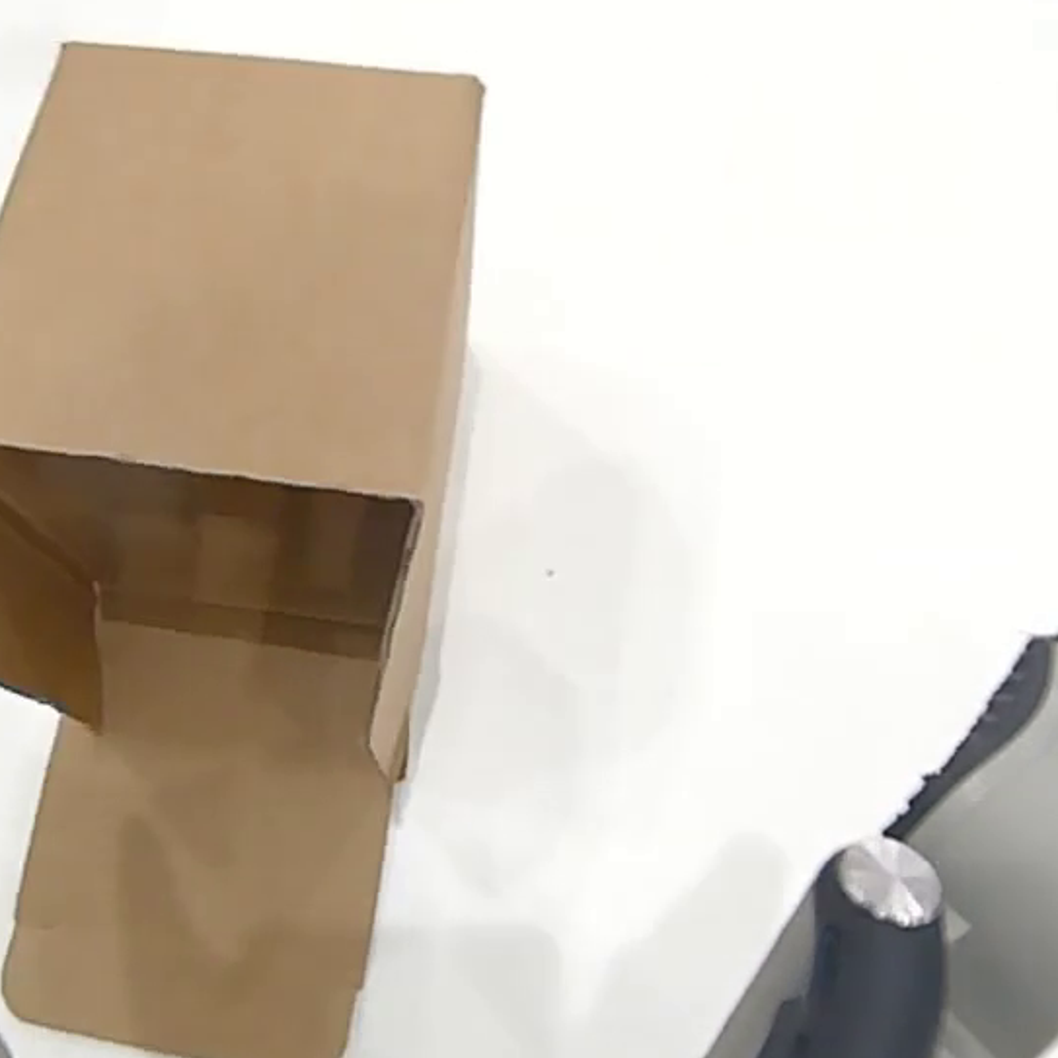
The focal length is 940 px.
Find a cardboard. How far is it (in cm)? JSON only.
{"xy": [193, 417], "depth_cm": 14.0}
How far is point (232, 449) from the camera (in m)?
0.139
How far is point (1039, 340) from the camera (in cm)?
22.9
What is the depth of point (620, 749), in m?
0.211
